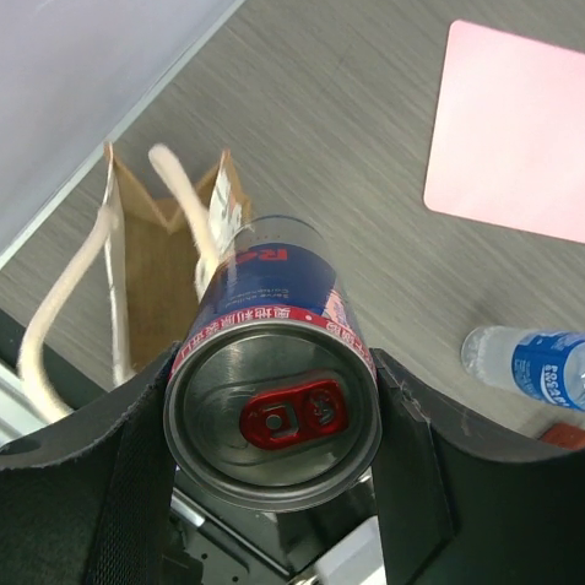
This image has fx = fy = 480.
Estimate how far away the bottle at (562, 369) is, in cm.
39.5
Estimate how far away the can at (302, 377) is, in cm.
11.5
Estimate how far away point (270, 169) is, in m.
0.504
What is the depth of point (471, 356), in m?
0.514
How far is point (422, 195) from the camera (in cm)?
52.7
